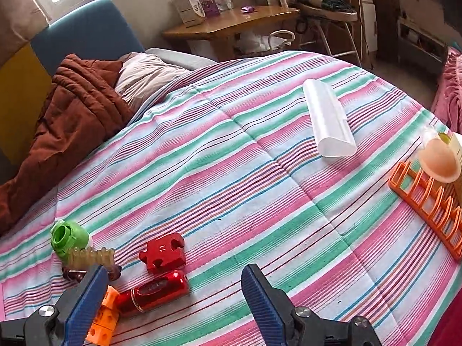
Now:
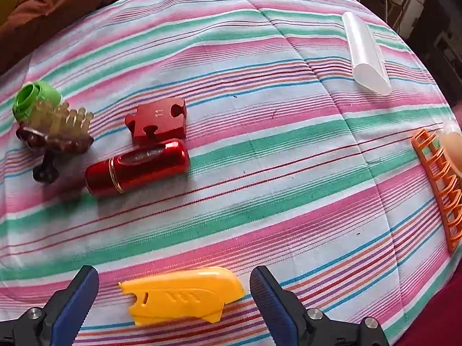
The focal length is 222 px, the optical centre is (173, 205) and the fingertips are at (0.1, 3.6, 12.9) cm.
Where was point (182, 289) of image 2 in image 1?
out of view
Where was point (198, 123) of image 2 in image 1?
[193, 249]
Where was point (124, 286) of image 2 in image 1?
out of view
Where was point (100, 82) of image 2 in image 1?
[117, 220]
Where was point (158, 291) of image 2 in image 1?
out of view
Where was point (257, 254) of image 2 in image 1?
[248, 341]
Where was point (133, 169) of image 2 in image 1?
[148, 297]
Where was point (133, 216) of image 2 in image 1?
[153, 326]
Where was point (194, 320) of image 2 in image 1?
out of view
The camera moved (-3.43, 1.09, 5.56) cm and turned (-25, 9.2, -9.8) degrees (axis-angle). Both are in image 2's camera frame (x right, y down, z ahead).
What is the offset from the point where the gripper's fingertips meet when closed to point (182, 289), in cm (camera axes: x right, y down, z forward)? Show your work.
Same point in image 1: out of view, so can't triangulate
Estimated depth ≈ 11.3 cm
Right of the camera ≈ 0.5 cm
Down from the camera ≈ 4.5 cm
From the fingertips = (right, down, depth) - fingertips = (0.5, 4.5, 11.3) - (0.1, 3.6, 12.9) = (0.4, 0.9, -1.6) cm
Between the fingers? yes
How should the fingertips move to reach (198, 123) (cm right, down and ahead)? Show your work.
Same point in image 1: (193, 249)
Lens distortion: small
Without the rotation = (193, 249) rotated by (25, -9.2, 9.8) degrees = (158, 150)
Disparity in x = 158 - 198 = -40 px
Pixels from centre = 158 - 173 = -15 px
Depth = (focal length · move right - pixels from centre · move ahead) / disparity = (222 · (-3.43) - (-15) · 5.56) / (-40) = (-761.46 - (-83.4)) / (-40) = -678.06 / (-40) = 17.0 cm
Right of the camera ≈ 2.0 cm
Down from the camera ≈ -6.6 cm
From the fingertips = (right, down, depth) - fingertips = (2.0, -6.6, 17.0) - (0.1, 3.6, 12.9) = (1.9, -10.2, 4.1) cm
Between the fingers? no
